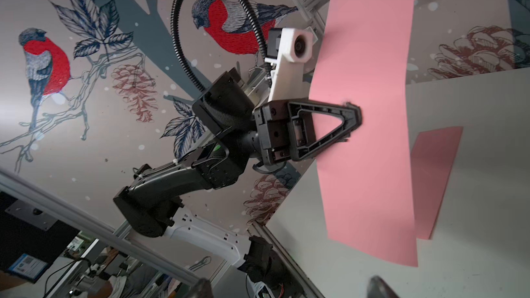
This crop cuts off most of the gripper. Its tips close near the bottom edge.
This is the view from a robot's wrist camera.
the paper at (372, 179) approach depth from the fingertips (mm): 120
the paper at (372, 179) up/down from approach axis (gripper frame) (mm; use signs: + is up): -20
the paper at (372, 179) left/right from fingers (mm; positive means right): 80
